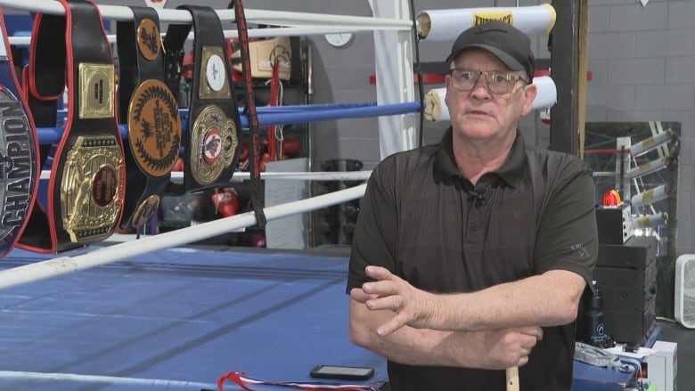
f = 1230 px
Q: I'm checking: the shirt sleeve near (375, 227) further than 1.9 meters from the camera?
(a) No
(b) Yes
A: b
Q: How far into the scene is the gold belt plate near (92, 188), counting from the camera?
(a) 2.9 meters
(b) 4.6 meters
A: a
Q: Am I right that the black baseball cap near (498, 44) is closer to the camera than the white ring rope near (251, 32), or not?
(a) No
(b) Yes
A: b
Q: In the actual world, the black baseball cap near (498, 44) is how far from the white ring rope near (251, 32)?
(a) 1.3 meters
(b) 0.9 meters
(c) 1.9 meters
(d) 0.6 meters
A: c
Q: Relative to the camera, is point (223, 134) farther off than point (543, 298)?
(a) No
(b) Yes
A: b
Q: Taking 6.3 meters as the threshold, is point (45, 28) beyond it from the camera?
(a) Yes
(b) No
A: b
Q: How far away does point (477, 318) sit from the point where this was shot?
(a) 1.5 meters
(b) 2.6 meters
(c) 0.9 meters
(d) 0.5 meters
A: b
